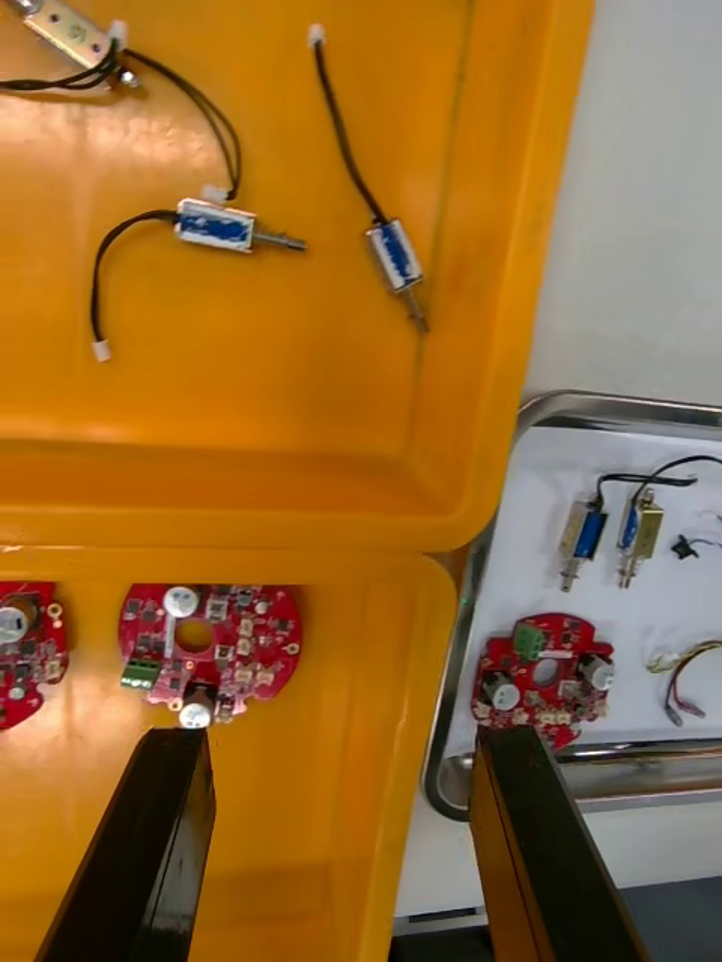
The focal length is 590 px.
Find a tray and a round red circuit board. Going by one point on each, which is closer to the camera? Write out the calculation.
Tray: at (638, 753), depth: about 39.0 cm
Round red circuit board: at (232, 647), depth: about 29.6 cm
Comparison: 29.6 < 39.0
Closer: round red circuit board
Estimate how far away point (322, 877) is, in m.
0.372
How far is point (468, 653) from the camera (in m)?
0.341
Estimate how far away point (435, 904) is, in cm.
40.7
